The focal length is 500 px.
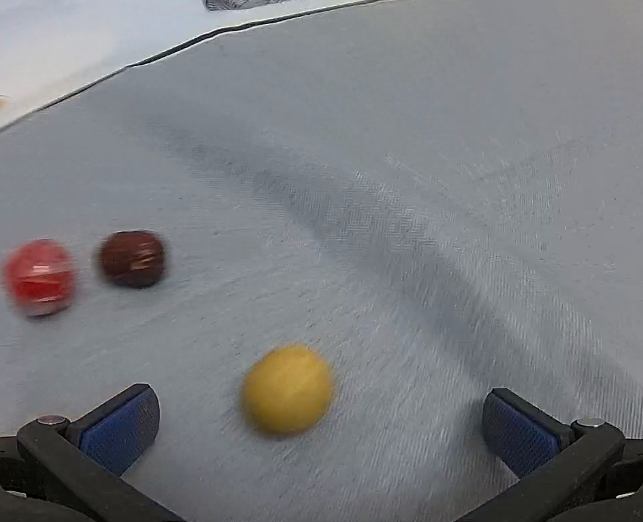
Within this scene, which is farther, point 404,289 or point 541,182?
point 541,182

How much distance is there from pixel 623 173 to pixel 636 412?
12.7 cm

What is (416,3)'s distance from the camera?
0.368 meters

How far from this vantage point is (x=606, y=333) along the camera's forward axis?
0.147 meters

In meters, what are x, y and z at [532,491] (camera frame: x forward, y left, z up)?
(0.065, -0.032, -0.035)

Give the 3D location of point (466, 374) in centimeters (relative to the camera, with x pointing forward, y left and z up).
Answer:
(14.3, -4.3, -3.4)

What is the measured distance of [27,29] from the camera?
1.069ft

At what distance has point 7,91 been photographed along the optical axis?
0.303m

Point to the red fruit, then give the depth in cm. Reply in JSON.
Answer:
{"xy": [39, 277], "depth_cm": 17.0}

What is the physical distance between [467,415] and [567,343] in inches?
1.70

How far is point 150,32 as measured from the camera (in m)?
0.341

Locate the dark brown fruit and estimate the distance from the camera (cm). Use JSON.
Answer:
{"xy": [133, 258], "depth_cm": 17.6}

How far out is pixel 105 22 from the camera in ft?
1.124

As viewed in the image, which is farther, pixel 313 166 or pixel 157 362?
pixel 313 166

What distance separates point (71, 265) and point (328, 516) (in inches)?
5.43

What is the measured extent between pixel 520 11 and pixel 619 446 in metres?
0.393

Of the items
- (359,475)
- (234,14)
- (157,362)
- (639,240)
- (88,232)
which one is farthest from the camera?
(234,14)

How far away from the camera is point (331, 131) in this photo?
236 millimetres

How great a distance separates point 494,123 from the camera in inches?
9.31
